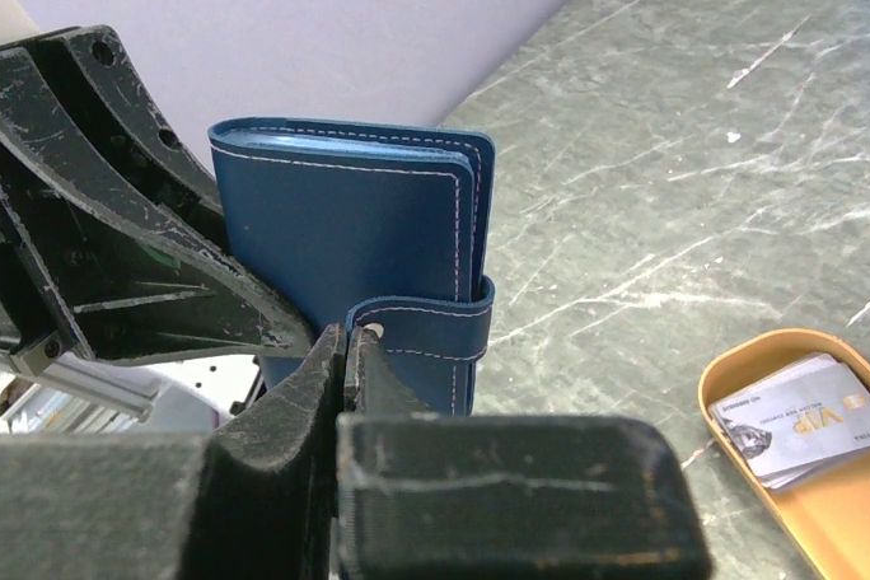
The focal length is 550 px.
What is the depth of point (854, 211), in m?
0.441
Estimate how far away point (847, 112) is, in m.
0.482
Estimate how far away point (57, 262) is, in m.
0.169
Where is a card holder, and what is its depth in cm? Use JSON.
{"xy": [355, 199], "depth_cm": 14.0}
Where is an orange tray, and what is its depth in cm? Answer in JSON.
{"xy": [838, 513], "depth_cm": 35.6}
